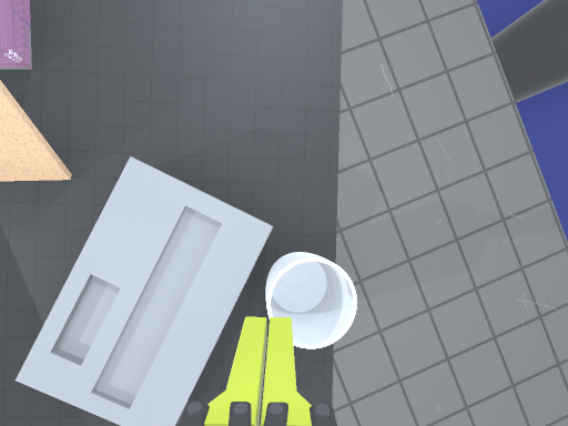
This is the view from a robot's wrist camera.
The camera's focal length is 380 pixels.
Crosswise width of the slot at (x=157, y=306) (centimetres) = 2 cm
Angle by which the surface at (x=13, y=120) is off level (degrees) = 62 degrees
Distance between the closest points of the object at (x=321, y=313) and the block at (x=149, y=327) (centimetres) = 1 cm
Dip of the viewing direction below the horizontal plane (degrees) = 85 degrees
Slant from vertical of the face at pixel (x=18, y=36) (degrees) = 0 degrees
